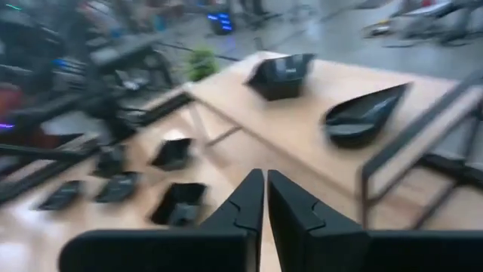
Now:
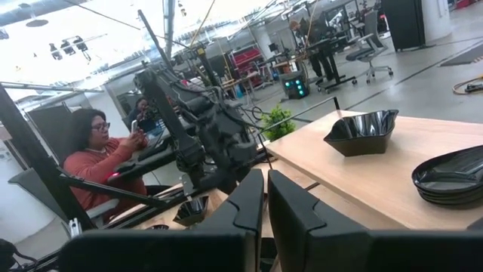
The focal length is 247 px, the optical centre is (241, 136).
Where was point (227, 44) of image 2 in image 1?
out of view
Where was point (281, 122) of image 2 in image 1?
[204, 62]
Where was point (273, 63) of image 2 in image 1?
out of view
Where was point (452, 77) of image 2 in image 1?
[361, 20]
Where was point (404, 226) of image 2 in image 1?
[312, 168]
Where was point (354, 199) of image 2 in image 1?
[271, 145]
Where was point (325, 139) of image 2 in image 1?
[247, 82]
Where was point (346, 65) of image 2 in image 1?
[272, 1]
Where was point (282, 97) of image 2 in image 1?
[208, 32]
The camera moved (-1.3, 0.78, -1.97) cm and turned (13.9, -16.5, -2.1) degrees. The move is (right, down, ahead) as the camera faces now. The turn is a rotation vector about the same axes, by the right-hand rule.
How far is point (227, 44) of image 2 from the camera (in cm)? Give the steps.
Match in image 1: out of view, so can't triangulate
Depth by eye: about 452.3 cm
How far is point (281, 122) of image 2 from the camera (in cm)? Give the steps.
Match in image 1: (204, 62)
Lens distortion: small
With the camera's turn undone = (204, 62) rotated by (-13.9, 16.5, 2.1) degrees = (278, 124)
Disparity in x = 278 - 281 = -3 px, too small to triangulate
Depth by eye: about 73.5 cm
